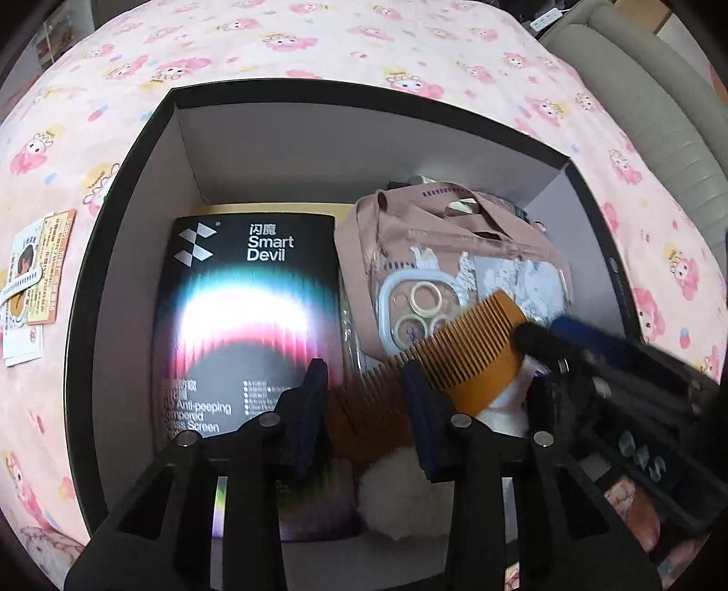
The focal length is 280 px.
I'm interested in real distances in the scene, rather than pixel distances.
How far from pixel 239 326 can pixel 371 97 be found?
0.480ft

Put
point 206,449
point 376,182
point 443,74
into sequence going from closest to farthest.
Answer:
1. point 206,449
2. point 376,182
3. point 443,74

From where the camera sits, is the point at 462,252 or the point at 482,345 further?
the point at 462,252

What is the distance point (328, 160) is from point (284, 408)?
156mm

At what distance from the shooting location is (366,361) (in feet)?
0.468

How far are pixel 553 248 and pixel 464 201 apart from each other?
90 millimetres

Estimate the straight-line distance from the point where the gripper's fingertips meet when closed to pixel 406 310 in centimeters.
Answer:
3.7

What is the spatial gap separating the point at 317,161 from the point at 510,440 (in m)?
0.186

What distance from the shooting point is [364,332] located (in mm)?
141

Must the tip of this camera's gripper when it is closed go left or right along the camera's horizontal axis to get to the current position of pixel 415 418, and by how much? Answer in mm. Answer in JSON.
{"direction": "right", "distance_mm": 19}

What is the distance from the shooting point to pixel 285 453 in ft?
0.225

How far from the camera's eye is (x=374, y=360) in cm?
14.3

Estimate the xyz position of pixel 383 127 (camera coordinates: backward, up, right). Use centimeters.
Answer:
(-15.2, 10.6, 1.3)

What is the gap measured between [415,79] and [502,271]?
1.041 feet

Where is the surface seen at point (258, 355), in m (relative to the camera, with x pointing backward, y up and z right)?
(-0.129, -0.029, -0.051)

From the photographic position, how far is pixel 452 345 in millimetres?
134

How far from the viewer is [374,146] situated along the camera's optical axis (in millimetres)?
166

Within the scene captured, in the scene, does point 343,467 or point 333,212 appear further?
point 333,212

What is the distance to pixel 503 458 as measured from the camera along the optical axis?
0.205ft

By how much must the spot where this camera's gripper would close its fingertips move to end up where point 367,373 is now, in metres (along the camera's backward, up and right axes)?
(-0.002, -0.003, 0.003)

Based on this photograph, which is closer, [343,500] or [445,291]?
[343,500]

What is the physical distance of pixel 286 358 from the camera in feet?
0.433

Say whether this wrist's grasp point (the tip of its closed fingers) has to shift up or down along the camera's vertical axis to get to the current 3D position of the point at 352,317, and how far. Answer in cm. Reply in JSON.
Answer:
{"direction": "up", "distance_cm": 2.4}

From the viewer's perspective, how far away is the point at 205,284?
13.4 centimetres

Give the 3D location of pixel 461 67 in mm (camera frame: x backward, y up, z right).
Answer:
(-351, 409, 177)

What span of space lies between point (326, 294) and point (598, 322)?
20.1 centimetres

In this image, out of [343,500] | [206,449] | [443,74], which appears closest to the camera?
[206,449]
